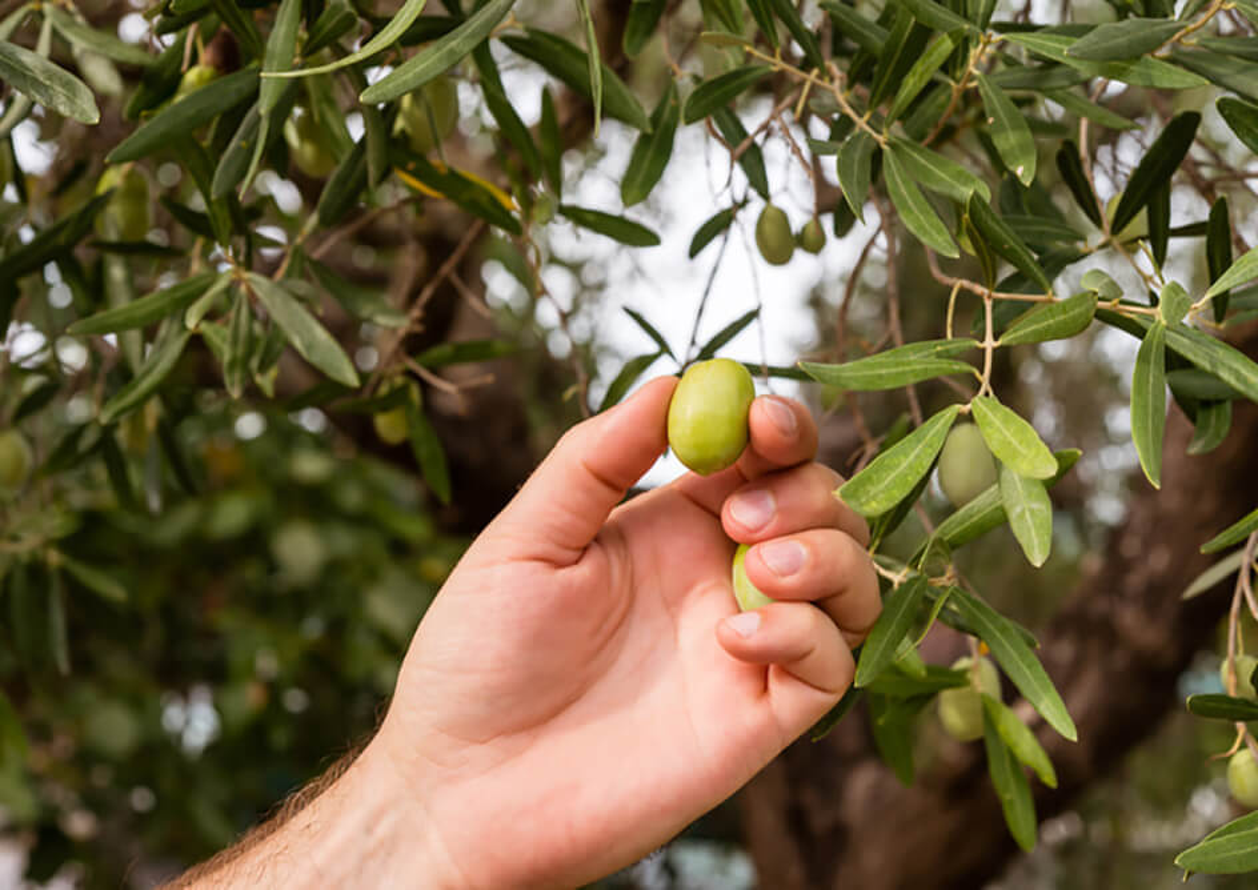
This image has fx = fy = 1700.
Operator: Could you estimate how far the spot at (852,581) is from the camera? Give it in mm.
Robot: 396
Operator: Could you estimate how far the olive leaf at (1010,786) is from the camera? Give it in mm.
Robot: 469
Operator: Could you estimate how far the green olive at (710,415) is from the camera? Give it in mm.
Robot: 384
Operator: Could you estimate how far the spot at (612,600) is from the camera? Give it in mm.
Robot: 445
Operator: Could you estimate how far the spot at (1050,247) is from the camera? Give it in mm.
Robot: 432
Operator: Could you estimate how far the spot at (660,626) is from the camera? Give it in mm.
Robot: 454
